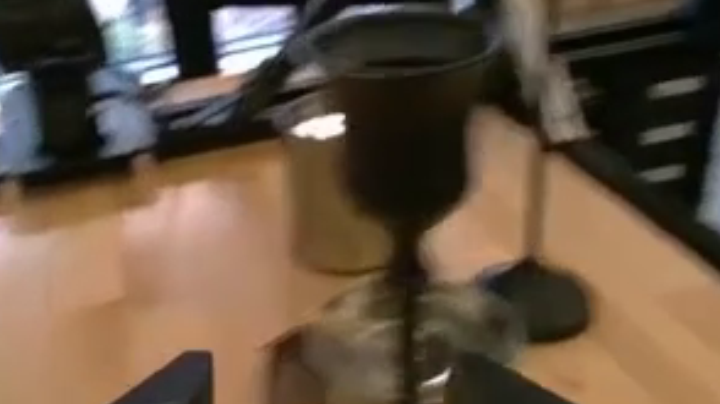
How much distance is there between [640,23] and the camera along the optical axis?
0.804 m

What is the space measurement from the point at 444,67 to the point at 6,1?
52.2 centimetres

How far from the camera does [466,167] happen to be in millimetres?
130

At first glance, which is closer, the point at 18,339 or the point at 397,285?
the point at 397,285

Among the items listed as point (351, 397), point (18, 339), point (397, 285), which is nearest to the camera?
point (397, 285)

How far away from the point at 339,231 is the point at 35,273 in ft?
0.673

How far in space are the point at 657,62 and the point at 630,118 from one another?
53mm

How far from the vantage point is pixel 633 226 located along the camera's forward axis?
0.523m

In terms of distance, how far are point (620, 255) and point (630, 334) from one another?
0.078m

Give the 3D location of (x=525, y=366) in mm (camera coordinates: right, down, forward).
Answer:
(81, 83, 407)

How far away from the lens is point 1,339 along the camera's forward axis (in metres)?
0.440

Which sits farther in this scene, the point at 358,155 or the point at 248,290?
the point at 248,290

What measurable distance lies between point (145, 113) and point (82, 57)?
0.088 m

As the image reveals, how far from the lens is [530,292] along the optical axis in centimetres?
44.0

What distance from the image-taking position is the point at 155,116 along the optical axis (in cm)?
66.9

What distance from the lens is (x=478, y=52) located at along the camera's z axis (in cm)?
12.2

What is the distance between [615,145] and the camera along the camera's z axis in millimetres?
774

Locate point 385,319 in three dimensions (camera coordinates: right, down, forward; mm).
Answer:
(9, 45, 301)

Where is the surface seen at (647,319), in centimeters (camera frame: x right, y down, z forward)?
(15.0, 6.3, 43.8)

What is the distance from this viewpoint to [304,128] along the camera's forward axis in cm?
46.6

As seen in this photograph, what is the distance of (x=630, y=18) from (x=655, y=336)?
0.478 m

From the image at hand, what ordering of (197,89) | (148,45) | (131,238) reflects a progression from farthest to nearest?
1. (148,45)
2. (197,89)
3. (131,238)

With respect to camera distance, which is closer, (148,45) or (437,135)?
(437,135)
